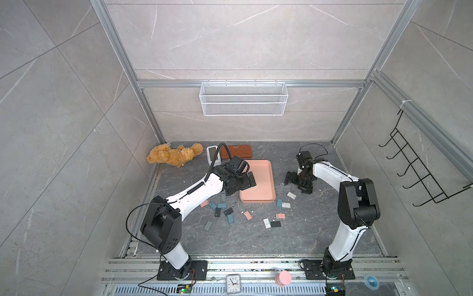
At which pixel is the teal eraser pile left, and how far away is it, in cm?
(211, 205), 93.3 cm
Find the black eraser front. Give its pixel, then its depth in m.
(273, 223), 0.887 m
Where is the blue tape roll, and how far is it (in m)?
(371, 282), 0.734 m
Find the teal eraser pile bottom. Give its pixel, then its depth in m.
(230, 219), 0.889 m
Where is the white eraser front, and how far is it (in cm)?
(266, 221), 88.1 cm
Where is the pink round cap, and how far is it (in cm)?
(284, 278), 65.5 cm
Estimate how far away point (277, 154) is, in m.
1.166
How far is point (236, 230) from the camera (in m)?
0.864
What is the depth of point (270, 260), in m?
0.790
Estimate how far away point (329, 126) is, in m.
1.186
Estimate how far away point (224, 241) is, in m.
0.833
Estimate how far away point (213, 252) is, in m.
0.802
